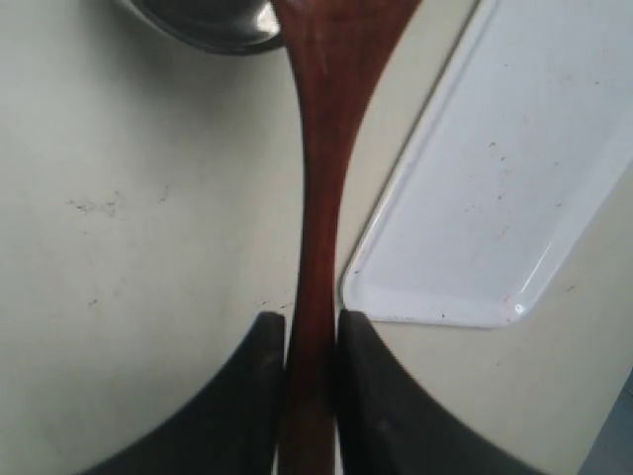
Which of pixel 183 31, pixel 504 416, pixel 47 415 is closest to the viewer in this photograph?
pixel 183 31

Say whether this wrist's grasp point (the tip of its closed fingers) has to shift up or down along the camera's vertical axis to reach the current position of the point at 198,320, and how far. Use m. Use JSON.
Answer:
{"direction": "down", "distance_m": 0.024}

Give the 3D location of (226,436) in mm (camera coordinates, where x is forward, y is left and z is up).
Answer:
(67, 12, -30)

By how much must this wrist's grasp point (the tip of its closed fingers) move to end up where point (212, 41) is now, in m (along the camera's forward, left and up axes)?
(0.004, 0.026, 0.077)

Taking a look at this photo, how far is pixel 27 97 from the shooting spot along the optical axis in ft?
0.59

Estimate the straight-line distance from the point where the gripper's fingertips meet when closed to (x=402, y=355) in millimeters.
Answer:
258

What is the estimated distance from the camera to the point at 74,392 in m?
0.26

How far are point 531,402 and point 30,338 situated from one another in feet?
1.49

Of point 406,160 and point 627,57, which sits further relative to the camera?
point 627,57

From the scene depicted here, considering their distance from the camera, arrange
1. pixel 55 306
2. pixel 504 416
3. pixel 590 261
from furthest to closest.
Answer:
1. pixel 504 416
2. pixel 590 261
3. pixel 55 306

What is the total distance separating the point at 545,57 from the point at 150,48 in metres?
0.21

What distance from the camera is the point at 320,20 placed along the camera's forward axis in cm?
8.7

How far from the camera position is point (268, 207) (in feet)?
0.82

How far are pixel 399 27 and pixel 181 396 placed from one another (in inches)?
10.20

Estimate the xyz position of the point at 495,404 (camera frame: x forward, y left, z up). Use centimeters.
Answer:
(46.0, -16.8, -17.5)

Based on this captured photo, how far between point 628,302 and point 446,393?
208mm

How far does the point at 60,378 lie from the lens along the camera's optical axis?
24.7cm

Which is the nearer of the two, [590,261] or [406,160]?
[406,160]

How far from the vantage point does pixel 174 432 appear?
0.224 feet

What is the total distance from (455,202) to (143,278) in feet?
0.61

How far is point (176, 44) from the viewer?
0.19m

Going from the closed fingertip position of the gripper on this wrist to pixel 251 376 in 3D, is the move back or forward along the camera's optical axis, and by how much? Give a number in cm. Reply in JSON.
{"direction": "back", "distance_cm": 3.5}

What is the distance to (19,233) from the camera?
0.20 m

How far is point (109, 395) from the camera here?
266 millimetres

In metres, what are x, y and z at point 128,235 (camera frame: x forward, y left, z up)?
(0.224, 0.086, -0.008)

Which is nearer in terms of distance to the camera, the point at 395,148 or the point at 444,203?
the point at 395,148

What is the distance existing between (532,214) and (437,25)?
0.541 feet
